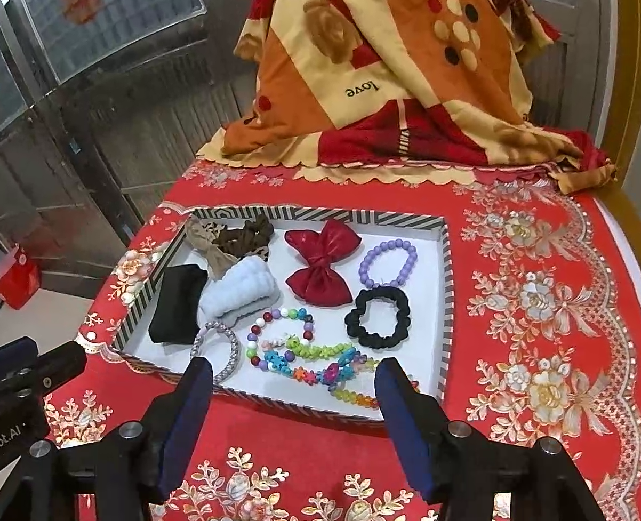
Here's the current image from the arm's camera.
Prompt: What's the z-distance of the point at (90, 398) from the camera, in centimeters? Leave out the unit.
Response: 29.1

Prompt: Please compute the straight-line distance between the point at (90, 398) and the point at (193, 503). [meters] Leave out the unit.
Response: 0.186

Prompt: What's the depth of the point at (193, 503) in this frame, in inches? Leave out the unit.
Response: 8.4

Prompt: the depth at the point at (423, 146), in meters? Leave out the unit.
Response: 0.485

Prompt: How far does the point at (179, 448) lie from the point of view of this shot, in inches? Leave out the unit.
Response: 3.0

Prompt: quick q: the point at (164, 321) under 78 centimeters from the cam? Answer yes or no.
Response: yes

